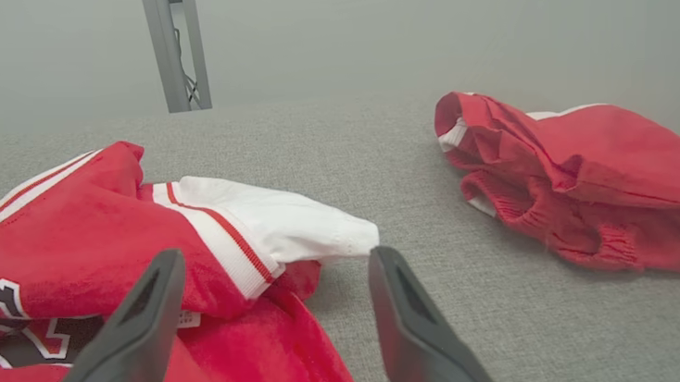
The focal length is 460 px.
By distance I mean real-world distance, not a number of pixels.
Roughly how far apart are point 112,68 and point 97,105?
2.53 inches

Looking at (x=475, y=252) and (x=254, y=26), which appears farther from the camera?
(x=254, y=26)

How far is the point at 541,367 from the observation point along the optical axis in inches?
7.51

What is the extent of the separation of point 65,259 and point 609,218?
23.5 centimetres

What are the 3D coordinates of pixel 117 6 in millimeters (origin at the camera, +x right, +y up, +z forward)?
(-304, 255, 603)

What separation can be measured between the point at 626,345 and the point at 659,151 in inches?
5.78

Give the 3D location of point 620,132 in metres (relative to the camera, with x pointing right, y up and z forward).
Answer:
(0.169, 0.035, 0.306)

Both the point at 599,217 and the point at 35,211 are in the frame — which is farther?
the point at 599,217

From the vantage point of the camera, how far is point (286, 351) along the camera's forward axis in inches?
6.69

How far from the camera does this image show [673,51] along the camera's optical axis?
842mm

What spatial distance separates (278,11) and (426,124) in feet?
1.259

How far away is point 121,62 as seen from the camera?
64.1 cm

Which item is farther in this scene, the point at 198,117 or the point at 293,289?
the point at 198,117

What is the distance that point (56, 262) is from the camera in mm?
155

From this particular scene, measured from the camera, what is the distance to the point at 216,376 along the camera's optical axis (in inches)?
6.24

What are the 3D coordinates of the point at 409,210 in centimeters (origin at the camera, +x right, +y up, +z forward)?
(3.9, -1.1, 27.3)

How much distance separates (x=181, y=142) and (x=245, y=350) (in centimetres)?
22.7

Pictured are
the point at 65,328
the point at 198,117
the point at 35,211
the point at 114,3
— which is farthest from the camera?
the point at 114,3

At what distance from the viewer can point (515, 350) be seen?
19.6cm

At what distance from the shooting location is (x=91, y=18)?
601 mm

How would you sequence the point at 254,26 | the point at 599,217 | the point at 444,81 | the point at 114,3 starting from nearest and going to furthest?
1. the point at 599,217
2. the point at 114,3
3. the point at 254,26
4. the point at 444,81

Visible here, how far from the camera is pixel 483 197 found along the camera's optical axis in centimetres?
27.4

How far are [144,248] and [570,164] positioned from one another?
185 mm
